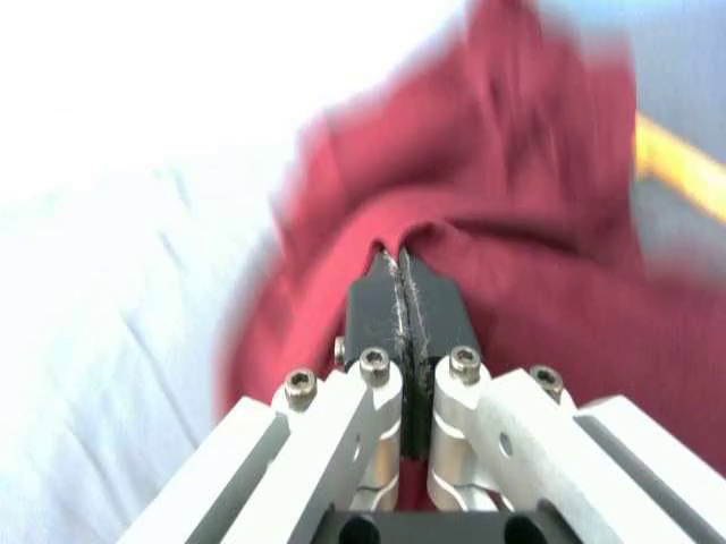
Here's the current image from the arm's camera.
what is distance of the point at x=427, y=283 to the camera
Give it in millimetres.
120
